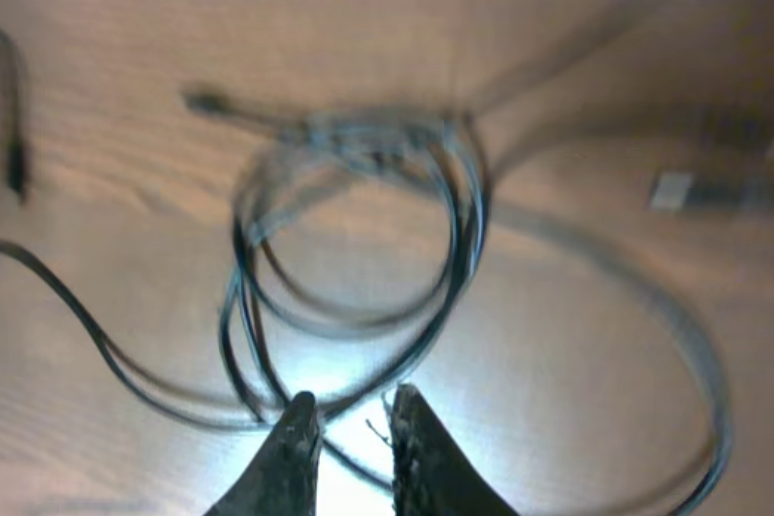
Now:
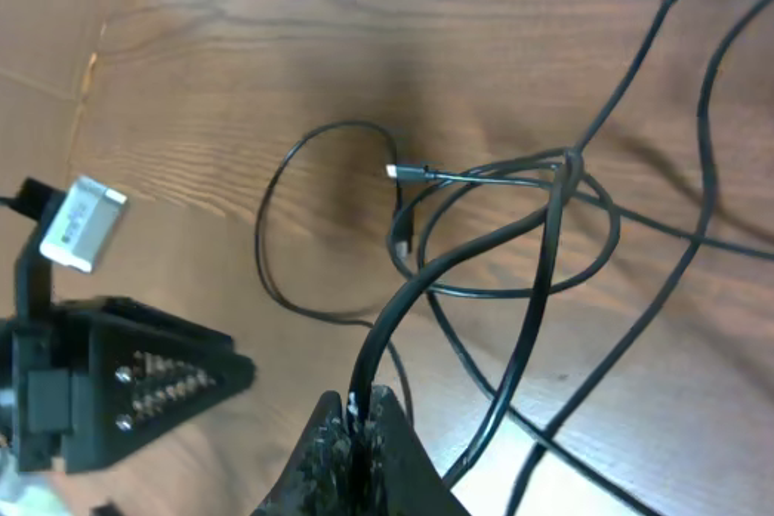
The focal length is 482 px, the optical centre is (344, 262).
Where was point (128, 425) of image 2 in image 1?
out of view
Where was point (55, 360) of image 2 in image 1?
out of view
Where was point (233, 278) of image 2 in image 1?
out of view
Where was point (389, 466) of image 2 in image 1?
on the gripper
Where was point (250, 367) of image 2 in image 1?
moved
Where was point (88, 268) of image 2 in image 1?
out of view
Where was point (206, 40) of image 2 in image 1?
out of view
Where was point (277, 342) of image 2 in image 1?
out of view
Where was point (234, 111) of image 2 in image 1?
out of view
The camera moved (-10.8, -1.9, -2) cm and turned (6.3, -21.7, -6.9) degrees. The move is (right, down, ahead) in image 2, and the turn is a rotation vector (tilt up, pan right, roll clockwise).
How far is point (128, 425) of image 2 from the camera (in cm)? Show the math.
Same point in image 1: out of view, so can't triangulate
Depth by eye ≈ 21.1 cm
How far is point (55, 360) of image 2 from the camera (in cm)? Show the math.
Same point in image 1: out of view, so can't triangulate
Depth by eye ≈ 20.2 cm
